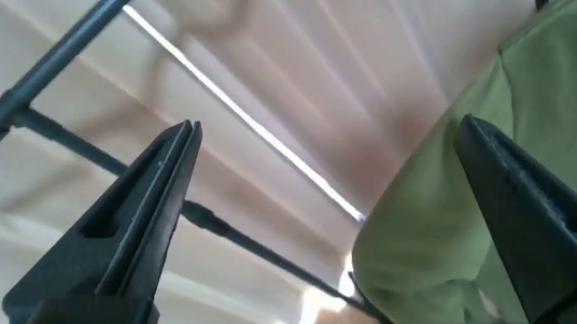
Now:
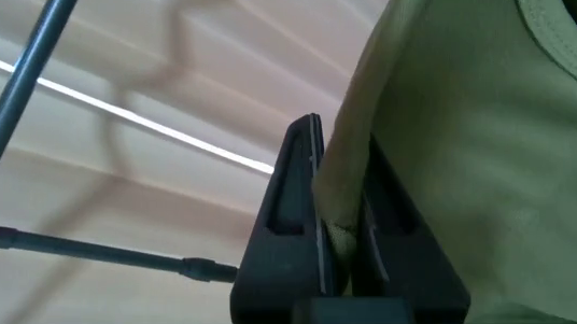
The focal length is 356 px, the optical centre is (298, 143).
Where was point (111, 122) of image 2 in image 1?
[163, 57]
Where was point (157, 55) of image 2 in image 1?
[221, 9]
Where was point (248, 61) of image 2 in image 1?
[297, 42]
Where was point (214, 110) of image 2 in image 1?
[253, 76]
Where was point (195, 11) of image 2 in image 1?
out of view
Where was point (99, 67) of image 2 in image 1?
[169, 3]
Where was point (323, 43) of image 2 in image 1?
[368, 49]
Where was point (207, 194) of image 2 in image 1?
[217, 148]
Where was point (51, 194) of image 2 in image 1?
[84, 101]
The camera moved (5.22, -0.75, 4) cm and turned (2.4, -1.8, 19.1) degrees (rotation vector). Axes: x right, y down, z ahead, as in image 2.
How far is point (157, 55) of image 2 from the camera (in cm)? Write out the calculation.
Same point in image 1: (221, 9)
Lens distortion: small
Without the rotation = (221, 9) rotated by (-2.4, 1.8, -19.1) degrees = (197, 56)
Parallax in x = 197 - 157 = 40 px
Pixels from centre = 197 - 298 = -101 px
Depth = (focal length * move right - pixels from centre * move ahead) / parallax = (356 * 5.22 - (-101) * 4) / 40 = (1858.32 - (-404)) / 40 = 2262.32 / 40 = 56.6 cm
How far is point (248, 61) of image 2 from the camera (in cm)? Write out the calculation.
Same point in image 1: (297, 42)
Lens distortion: small
Without the rotation = (297, 42) rotated by (-2.4, 1.8, -19.1) degrees = (278, 62)
Parallax in x = 278 - 248 = 30 px
Pixels from centre = 278 - 298 = -20 px
Depth = (focal length * move right - pixels from centre * move ahead) / parallax = (356 * 5.22 - (-20) * 4) / 30 = (1858.32 - (-80)) / 30 = 1938.32 / 30 = 64.6 cm
